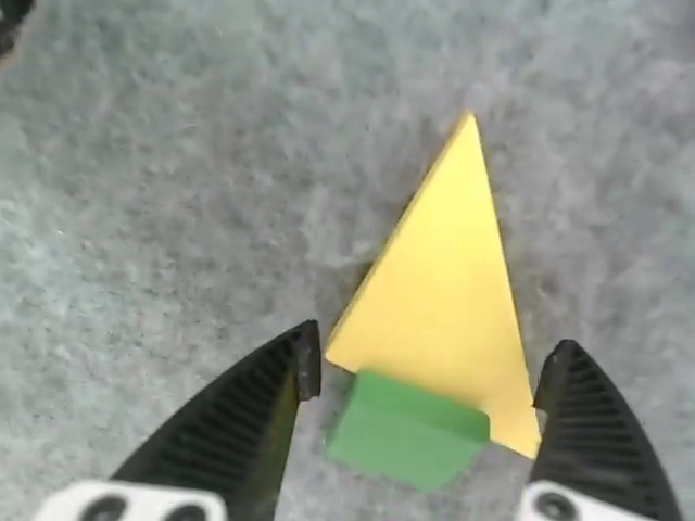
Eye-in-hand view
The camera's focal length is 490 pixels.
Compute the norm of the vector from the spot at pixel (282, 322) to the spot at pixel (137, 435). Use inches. 2.6 inches
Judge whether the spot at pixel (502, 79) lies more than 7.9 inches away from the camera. no
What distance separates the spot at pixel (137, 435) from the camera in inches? 6.2 inches
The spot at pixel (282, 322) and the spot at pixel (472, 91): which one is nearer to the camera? the spot at pixel (472, 91)
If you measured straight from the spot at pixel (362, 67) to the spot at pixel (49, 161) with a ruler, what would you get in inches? 3.0 inches
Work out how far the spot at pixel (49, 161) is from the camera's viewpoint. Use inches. 4.6 inches
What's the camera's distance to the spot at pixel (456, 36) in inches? 4.0 inches
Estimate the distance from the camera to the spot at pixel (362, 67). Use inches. 4.2 inches
